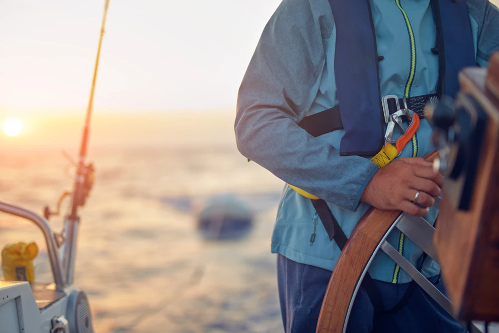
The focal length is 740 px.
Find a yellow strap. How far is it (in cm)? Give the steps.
Pixel: (376, 160)
Edge pixels: (298, 193), (397, 151)
Span in pixels = √((397 − 298)² + (193 − 151)²) = 108 px
Real span ≈ 18.1 cm
Distance from the camera = focal length × real span / span in pixels = 740 × 18.1 / 108 = 124.0 cm
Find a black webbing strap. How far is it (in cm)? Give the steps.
Pixel: (335, 115)
Edge pixels: (299, 126), (437, 99)
Span in pixels = √((437 − 299)² + (126 − 99)²) = 141 px
Real span ≈ 24.9 cm
Distance from the camera = focal length × real span / span in pixels = 740 × 24.9 / 141 = 130.7 cm
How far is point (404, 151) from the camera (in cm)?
127.6
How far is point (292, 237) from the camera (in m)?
1.337
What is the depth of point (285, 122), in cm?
127.1
